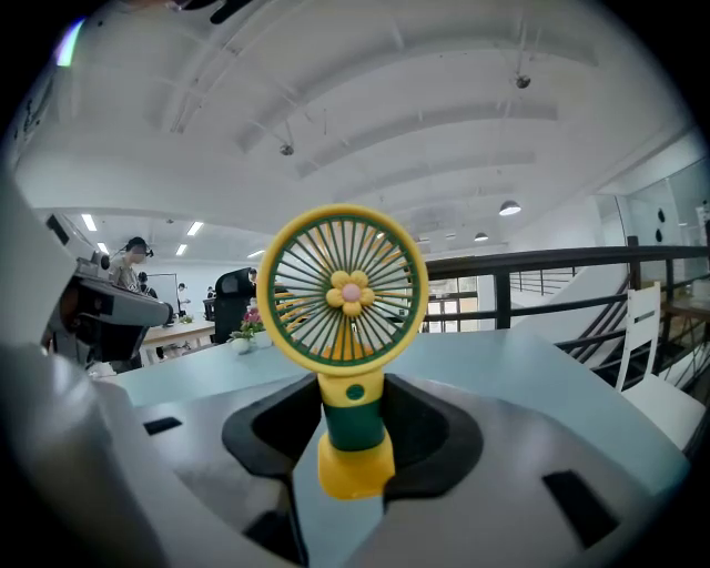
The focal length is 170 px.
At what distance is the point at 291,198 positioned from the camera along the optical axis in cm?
314.0

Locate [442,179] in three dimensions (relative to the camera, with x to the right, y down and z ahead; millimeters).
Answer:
(2170, -2736, 3426)

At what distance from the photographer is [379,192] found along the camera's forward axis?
160.67 inches

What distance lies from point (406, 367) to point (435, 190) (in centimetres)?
498.7

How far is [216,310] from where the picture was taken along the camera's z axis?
96.1cm

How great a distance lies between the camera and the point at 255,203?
247.0 cm

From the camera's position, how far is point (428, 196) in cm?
419.0

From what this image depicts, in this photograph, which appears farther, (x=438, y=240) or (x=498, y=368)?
(x=438, y=240)

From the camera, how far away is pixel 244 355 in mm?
518

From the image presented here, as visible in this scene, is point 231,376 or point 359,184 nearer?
point 231,376

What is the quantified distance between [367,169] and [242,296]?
3796 mm

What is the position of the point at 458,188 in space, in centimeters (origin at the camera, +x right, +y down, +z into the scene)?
(279.6, -272.5, 365.8)

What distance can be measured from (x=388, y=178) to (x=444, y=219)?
8.213 ft

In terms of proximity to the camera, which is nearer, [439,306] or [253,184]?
[253,184]

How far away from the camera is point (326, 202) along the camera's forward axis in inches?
162.78

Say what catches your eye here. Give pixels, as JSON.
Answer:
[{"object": "small yellow fan", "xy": [348, 294]}]

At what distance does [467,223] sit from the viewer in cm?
472.7

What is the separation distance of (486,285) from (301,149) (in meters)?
7.132
